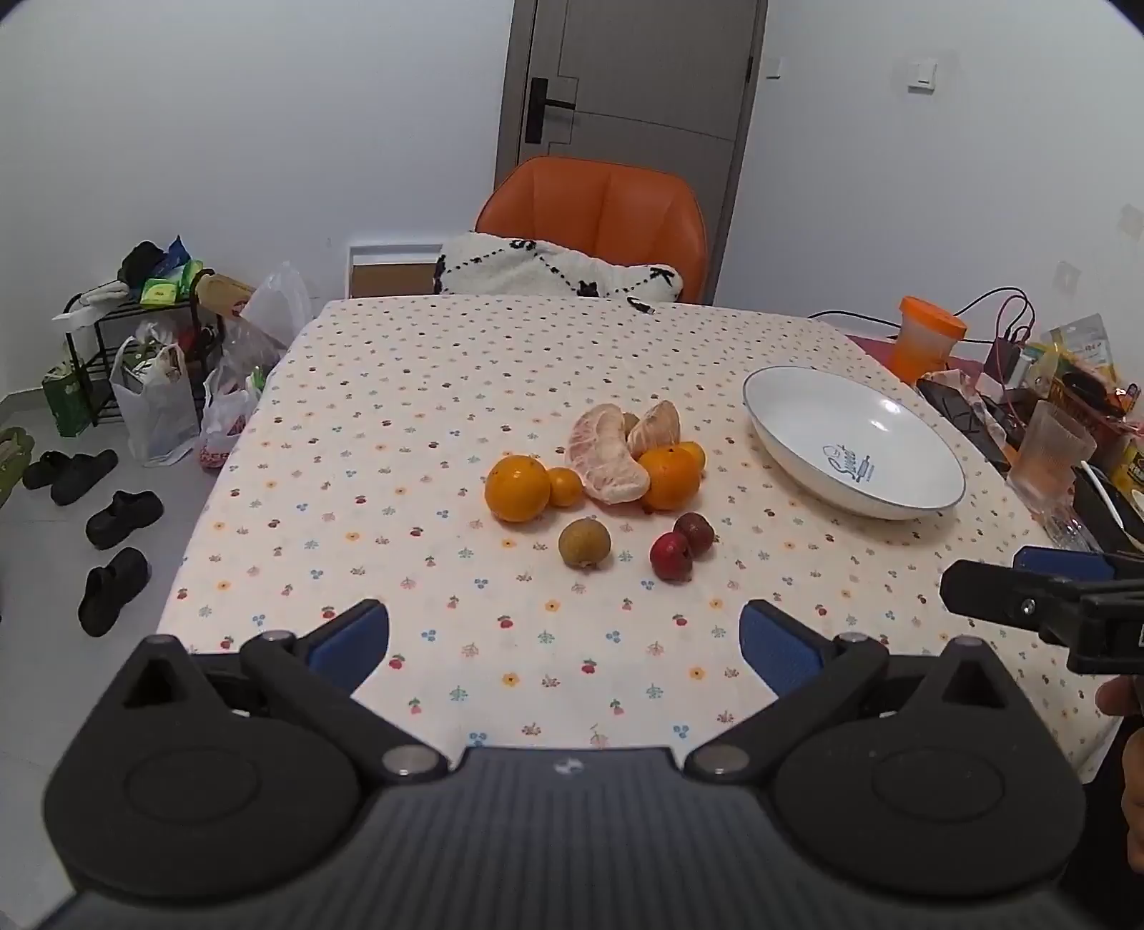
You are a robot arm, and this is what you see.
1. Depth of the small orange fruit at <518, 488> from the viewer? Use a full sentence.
The camera is separated from the small orange fruit at <518, 488> by 28.7 cm.
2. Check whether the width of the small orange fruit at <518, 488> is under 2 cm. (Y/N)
N
